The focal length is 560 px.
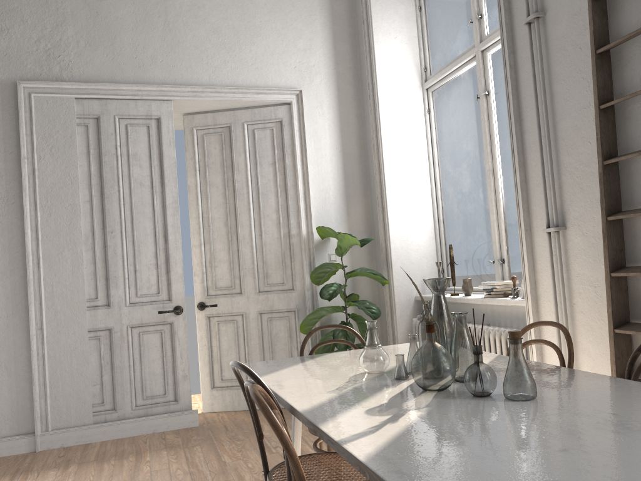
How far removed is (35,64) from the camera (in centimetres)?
453

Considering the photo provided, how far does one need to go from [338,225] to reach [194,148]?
5.06 ft

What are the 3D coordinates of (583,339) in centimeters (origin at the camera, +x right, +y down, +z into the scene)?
(135, 49, 286)

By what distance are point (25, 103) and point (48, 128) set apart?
0.25m

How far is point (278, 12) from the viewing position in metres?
5.20

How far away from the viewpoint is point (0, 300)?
14.2 feet

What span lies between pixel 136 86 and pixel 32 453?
3.06 m

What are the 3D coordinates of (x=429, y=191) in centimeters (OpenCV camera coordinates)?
(101, -49, 515)

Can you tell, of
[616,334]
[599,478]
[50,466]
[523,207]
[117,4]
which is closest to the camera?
[599,478]

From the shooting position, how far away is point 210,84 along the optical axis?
4.96m

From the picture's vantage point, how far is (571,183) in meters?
2.87

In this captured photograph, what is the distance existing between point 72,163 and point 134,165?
19.1 inches

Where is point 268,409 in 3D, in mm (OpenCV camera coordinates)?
(-134, 427, 1439)

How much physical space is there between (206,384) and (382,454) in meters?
4.09

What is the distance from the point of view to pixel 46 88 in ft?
14.9

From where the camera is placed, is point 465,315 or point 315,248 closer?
point 465,315

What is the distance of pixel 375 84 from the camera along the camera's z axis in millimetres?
5069

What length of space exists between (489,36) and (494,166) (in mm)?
992

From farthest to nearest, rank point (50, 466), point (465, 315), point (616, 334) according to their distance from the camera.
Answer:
point (50, 466)
point (616, 334)
point (465, 315)

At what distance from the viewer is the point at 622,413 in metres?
1.51

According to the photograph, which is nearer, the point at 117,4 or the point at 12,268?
the point at 12,268

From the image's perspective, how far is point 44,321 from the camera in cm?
441
